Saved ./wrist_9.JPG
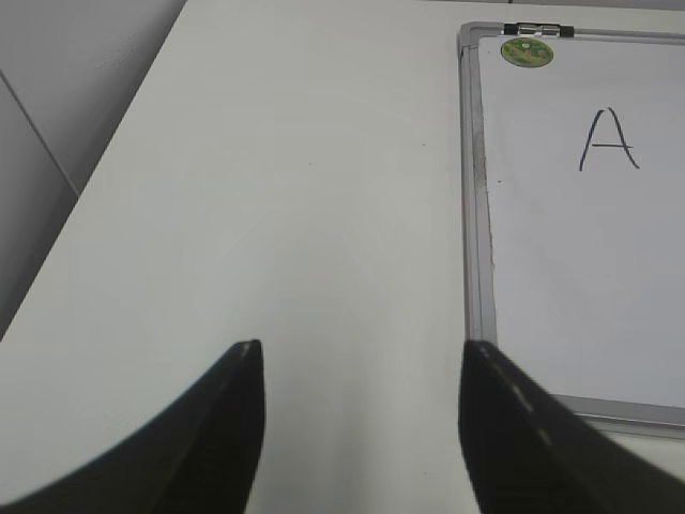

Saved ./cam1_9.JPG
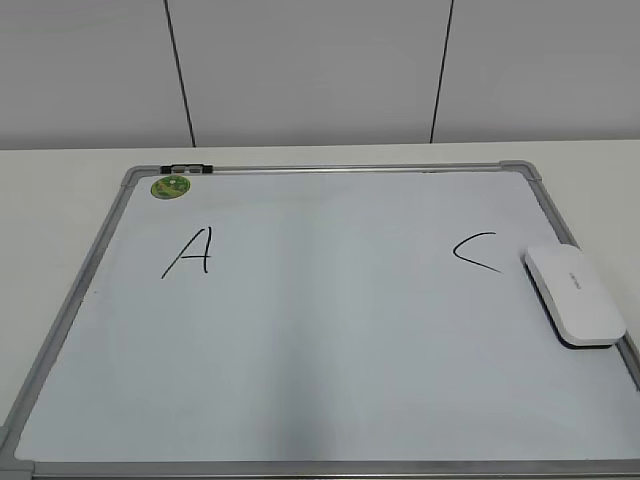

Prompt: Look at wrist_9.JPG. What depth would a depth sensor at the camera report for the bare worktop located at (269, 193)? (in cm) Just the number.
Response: 46

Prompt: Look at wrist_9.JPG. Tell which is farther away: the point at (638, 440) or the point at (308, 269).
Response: point at (308, 269)

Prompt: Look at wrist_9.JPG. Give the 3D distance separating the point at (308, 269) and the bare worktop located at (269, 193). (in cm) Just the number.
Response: 9

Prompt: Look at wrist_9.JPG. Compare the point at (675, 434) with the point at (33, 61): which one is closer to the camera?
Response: point at (675, 434)

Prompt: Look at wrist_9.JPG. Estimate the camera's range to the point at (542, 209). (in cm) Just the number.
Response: 44

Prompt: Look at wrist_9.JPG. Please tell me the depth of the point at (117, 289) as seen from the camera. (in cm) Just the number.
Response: 40

